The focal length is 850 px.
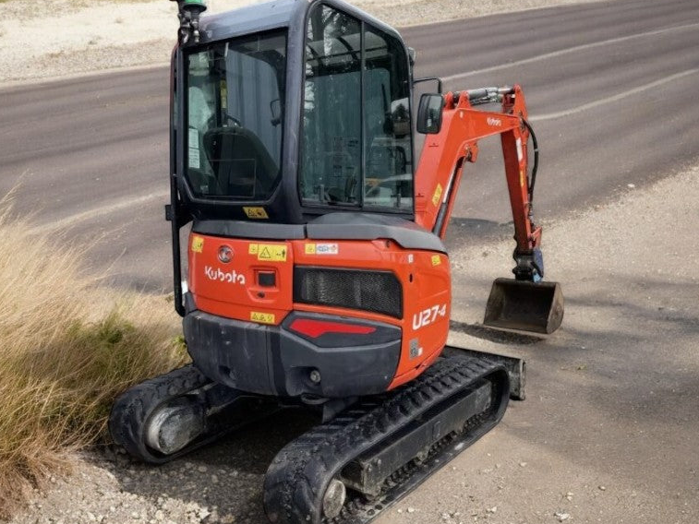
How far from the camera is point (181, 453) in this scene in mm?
5310

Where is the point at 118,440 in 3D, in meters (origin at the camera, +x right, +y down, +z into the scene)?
(-1.36, 1.05, 5.01)

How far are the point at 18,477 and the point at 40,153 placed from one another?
30.4 feet

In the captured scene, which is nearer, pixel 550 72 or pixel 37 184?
pixel 37 184

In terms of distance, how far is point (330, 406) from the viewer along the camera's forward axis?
4.92 meters

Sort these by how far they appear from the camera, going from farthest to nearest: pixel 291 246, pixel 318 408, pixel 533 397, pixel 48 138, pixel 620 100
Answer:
pixel 620 100, pixel 48 138, pixel 533 397, pixel 318 408, pixel 291 246

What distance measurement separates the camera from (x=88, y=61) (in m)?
20.3

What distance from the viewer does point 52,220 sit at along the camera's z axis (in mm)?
10239

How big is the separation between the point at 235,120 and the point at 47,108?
12329 mm

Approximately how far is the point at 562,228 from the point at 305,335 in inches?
283

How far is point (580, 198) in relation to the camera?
39.6 feet

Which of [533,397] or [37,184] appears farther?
[37,184]

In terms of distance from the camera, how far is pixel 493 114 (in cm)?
659

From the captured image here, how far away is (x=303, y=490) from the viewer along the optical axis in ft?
13.8

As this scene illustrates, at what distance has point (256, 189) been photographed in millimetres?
4446

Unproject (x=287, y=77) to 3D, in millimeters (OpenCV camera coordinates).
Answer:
(-310, -922, 4277)

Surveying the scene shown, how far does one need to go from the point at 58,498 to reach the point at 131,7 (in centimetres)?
2470

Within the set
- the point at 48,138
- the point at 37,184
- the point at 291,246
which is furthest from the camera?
the point at 48,138

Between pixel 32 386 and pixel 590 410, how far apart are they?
3.73 meters

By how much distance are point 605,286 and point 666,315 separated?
100cm

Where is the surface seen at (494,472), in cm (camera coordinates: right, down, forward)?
(88, 129, 521)

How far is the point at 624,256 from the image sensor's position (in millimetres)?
9833

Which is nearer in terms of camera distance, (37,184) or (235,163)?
(235,163)
